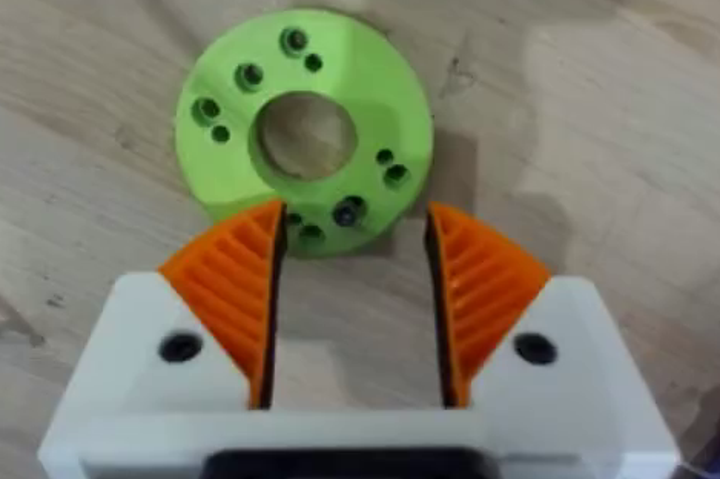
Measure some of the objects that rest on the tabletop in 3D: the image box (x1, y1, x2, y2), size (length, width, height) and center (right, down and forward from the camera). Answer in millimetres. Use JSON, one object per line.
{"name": "green round disc", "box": [175, 9, 433, 256], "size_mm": [86, 81, 22], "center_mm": [-18, -39, 199]}

